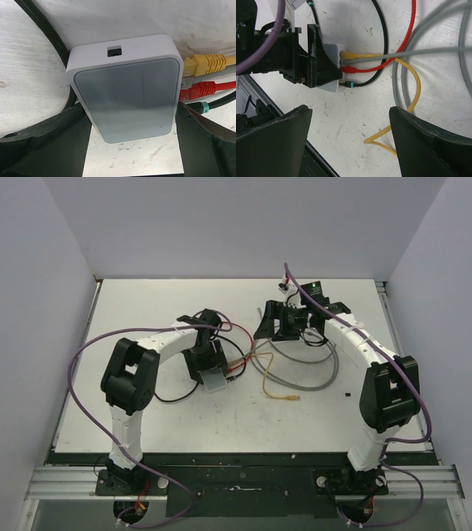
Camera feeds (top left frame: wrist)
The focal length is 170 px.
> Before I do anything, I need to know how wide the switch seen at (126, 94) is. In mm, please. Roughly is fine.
Approximately 68 millimeters.
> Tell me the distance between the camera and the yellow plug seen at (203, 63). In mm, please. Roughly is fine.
Close to 114 millimeters.
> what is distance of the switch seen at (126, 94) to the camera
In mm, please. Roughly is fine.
I'd say 113 millimeters.
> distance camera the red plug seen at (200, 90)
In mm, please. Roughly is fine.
Estimated at 135 millimeters.
